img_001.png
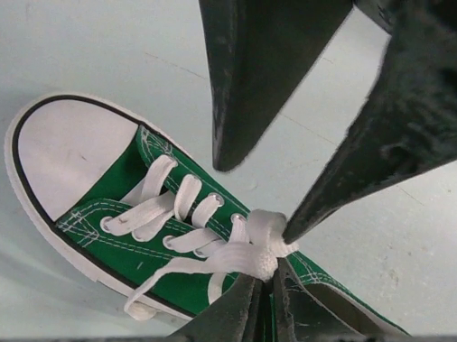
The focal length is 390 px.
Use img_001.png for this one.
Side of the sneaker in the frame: left.
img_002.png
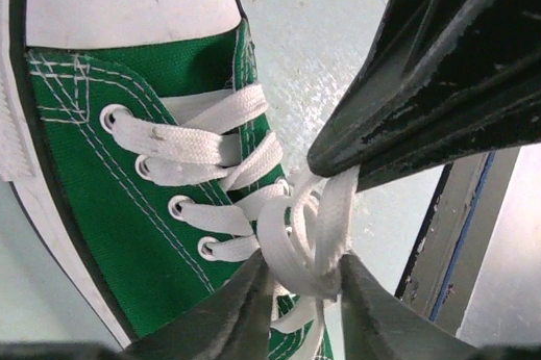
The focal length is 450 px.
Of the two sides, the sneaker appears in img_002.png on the left.
